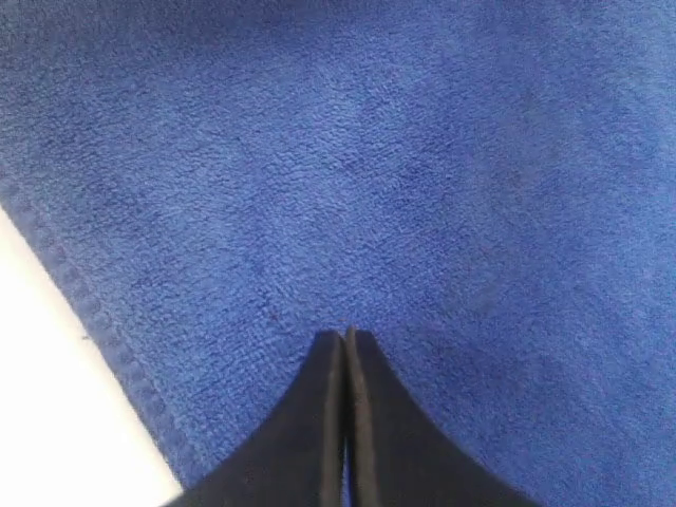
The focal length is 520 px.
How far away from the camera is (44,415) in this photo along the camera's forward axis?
0.135 meters

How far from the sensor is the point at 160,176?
14.6 centimetres

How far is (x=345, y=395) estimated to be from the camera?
0.092 m

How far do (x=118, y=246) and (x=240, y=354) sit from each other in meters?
0.043

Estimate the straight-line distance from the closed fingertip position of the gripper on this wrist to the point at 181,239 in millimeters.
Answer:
58

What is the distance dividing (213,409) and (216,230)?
0.047m

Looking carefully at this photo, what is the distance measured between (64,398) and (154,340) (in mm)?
28

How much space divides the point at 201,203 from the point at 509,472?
4.40 inches

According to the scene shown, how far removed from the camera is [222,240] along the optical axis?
5.68 inches

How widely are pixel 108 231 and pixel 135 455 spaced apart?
5.9 centimetres

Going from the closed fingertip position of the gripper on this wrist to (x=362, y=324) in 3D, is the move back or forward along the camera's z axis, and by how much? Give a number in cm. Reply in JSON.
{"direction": "forward", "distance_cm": 2.5}

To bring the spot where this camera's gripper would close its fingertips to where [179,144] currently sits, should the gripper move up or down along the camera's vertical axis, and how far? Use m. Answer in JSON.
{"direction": "up", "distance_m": 0.056}

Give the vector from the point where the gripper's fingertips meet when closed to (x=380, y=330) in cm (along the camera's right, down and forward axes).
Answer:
(1.1, -0.4, 2.5)

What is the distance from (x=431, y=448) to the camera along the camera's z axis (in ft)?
0.236

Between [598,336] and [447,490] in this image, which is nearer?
[447,490]

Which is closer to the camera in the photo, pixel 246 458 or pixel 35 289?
pixel 246 458

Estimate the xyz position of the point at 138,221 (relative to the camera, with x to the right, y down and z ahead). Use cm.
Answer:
(-5.4, -0.2, 14.2)

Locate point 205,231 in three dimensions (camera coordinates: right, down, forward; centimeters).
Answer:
(-3.6, 0.0, 14.4)

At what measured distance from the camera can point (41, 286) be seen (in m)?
0.141

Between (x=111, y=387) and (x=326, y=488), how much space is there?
3.77 inches

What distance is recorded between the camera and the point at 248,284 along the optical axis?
14.2 cm

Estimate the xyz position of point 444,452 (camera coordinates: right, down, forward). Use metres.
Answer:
(0.015, 0.030, 0.071)

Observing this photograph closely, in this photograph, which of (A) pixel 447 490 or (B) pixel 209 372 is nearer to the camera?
(A) pixel 447 490

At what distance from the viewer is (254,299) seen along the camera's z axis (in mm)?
141

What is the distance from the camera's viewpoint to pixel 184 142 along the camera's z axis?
5.87 inches
